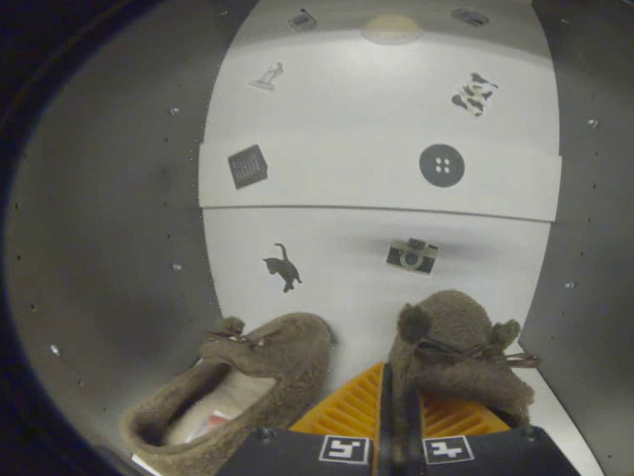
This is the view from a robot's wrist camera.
Q: What margin of depth does the spot at 355,310 have over the spot at 359,388? I need it in metres. Roughly is fine.
A: 0.14 meters
Q: What margin of depth does the spot at 173,359 have over the spot at 243,344? I need it in metres. Roughly is fine.
A: 0.04 meters
Q: What margin of depth does the spot at 453,115 have over the spot at 617,326? I need it in metres. Roughly is fine.
A: 0.11 meters
